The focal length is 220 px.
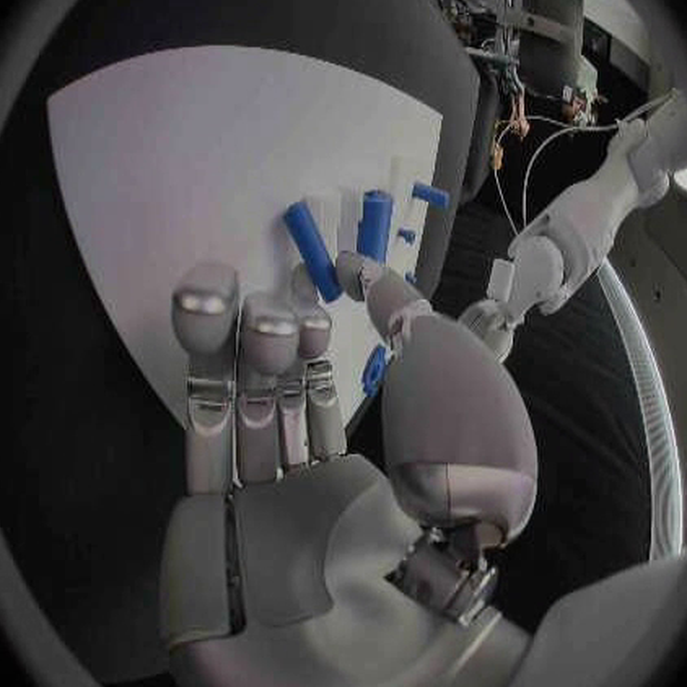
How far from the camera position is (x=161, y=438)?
10.9 cm

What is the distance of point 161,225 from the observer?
2.71 inches

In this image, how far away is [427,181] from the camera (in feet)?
0.864

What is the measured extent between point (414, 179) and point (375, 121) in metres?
0.109

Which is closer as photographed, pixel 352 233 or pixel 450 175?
pixel 352 233

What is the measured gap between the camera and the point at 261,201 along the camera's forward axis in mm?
103

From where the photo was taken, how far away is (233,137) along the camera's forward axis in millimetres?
76

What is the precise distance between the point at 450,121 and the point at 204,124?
390 millimetres

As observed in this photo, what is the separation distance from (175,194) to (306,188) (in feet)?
0.257

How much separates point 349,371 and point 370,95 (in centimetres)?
24.5

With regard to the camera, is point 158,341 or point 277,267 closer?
point 158,341

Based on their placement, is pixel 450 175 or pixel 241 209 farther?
pixel 450 175

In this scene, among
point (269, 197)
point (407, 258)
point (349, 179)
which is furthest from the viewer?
point (407, 258)

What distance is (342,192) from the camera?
14.7 cm

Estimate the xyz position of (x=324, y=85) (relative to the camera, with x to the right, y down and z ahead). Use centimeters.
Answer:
(-1.1, -12.3, 9.4)

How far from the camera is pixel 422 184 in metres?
0.220

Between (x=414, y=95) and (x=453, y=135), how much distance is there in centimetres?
22.5

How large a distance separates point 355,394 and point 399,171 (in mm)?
269

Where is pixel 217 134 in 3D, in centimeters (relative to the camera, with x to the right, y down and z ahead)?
(-5.6, -7.4, 6.9)

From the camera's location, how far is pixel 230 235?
0.098m

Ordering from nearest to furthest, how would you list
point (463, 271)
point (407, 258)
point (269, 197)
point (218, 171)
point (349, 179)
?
1. point (218, 171)
2. point (269, 197)
3. point (349, 179)
4. point (407, 258)
5. point (463, 271)

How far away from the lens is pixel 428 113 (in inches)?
7.70

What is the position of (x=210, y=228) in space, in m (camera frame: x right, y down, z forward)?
(-0.064, -0.044, 0.088)
